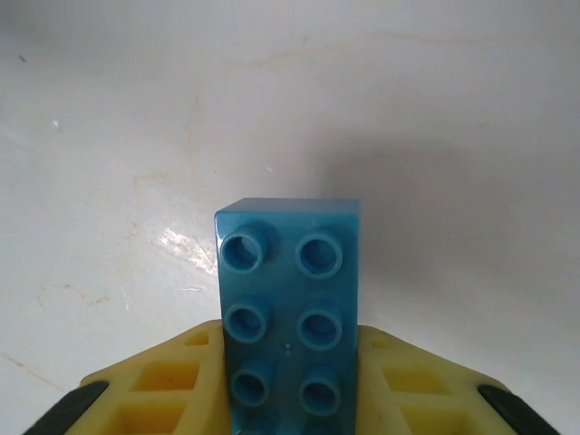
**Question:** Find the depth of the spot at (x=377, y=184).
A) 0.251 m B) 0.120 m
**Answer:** B

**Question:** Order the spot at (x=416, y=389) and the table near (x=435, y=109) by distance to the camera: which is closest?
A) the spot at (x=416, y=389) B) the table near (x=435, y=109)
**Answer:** A

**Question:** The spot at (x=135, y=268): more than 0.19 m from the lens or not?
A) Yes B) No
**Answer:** B

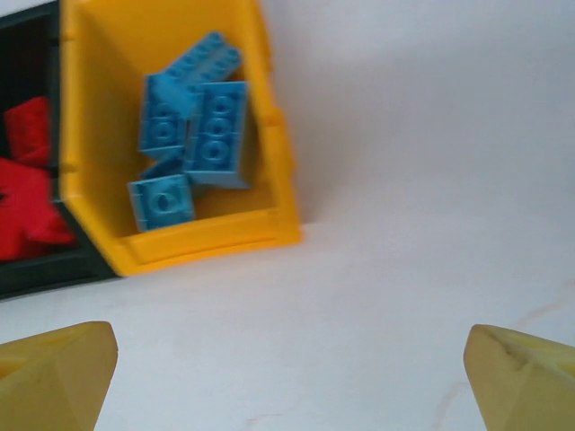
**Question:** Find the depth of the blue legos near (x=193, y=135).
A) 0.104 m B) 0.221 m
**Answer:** B

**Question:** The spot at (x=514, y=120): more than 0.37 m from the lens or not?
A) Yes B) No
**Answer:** B

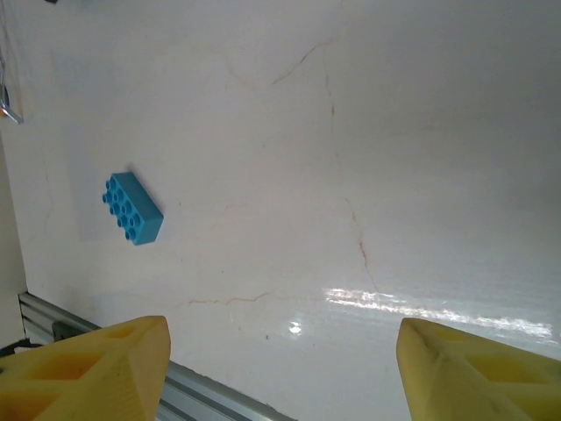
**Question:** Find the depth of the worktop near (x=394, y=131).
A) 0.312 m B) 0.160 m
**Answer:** B

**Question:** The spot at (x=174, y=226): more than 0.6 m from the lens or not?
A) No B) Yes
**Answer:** A

